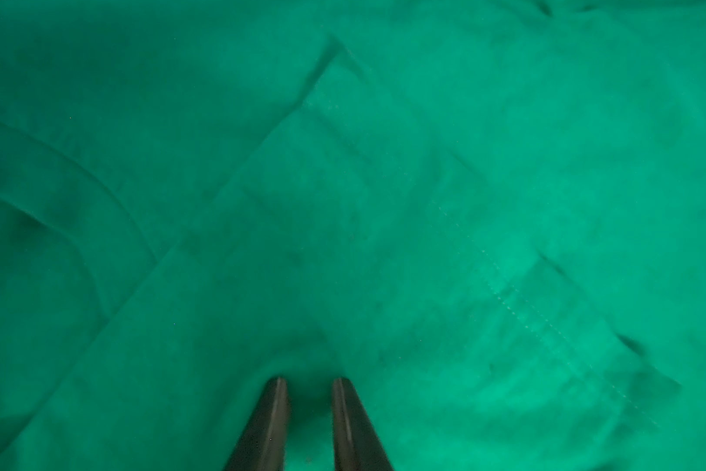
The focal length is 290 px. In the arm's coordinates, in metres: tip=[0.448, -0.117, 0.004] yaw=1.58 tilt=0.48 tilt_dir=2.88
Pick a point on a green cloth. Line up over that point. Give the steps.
Green cloth: at (405, 182)
Going straight down, the gripper lands at: (312, 394)
Offset right in the picture ≈ 0.034 m
Offset up in the picture ≈ 0.065 m
Picture right, in the arm's axes = (cos(yaw), sin(yaw)) = (cos(1.58), sin(1.58)) = (-0.009, 1.000)
Picture up, in the arm's axes = (-sin(yaw), cos(yaw)) = (-1.000, -0.009)
Move = offset right × picture right + offset up × picture up = 0.034 × (-0.009, 1.000) + 0.065 × (-1.000, -0.009) = (-0.065, 0.033) m
New position = tip + move = (0.448, -0.117) + (-0.065, 0.033) = (0.383, -0.084) m
Distance to move = √((-0.065)² + 0.033²) = 0.073 m
Already lined up (within 0.02 m)? 0.073 ≥ 0.02, so no
